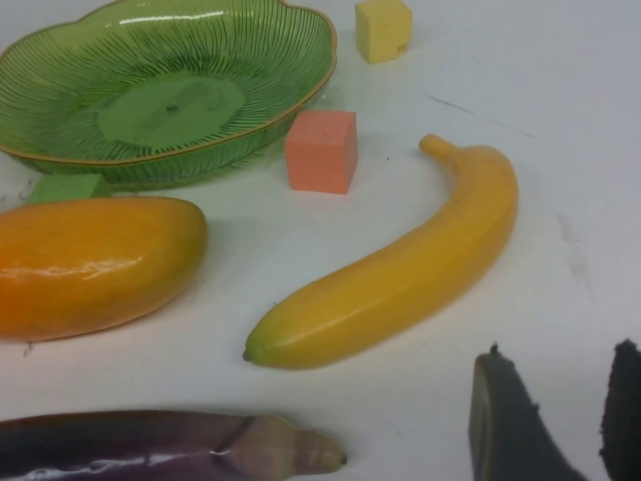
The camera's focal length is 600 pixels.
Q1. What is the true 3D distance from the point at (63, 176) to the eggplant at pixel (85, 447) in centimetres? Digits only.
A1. 17.3

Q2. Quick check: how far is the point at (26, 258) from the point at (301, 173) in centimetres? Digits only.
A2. 15.6

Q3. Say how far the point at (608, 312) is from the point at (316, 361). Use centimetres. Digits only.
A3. 13.5

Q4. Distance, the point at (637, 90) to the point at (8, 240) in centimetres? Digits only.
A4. 39.5

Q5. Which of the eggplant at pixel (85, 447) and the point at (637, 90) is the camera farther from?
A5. point at (637, 90)

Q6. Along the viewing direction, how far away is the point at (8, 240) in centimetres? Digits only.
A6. 26.2

